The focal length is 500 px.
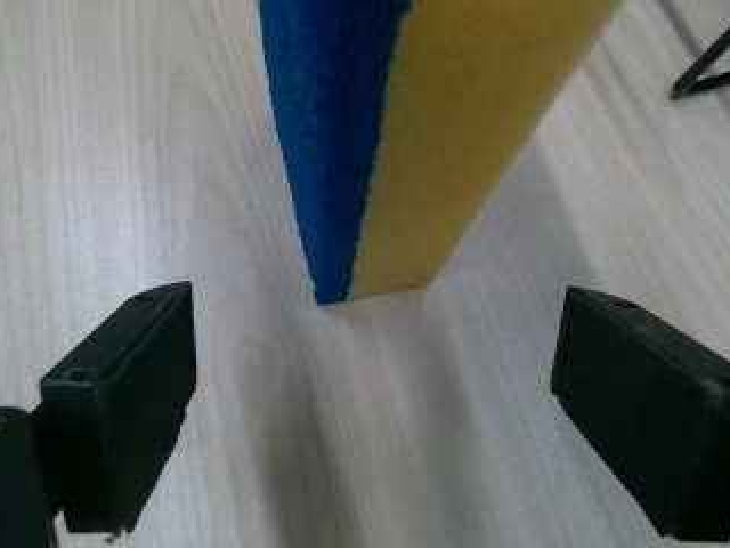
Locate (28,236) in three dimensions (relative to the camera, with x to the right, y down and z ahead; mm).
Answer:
(-100, -11, 139)

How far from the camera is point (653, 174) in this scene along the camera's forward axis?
16.1 cm

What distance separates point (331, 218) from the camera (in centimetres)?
8.6

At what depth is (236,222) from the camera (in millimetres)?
146

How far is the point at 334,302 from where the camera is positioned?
0.14m

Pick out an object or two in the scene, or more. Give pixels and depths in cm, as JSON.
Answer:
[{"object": "sponge", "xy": [414, 138], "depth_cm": 6.8}]

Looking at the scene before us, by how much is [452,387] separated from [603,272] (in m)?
0.06

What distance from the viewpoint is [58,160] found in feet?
0.48

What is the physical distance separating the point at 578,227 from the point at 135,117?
0.14 metres

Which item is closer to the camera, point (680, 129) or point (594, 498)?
point (594, 498)

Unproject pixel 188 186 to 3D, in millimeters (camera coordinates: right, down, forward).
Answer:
(-54, -27, 148)

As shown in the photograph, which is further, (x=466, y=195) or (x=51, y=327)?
(x=51, y=327)

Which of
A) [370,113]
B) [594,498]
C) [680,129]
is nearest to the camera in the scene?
[370,113]

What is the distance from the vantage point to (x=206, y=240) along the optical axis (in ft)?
0.47

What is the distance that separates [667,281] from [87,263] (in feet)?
0.55

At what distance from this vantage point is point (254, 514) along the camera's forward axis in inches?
4.83

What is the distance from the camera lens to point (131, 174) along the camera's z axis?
0.486 ft

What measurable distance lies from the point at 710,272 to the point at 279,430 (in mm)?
132
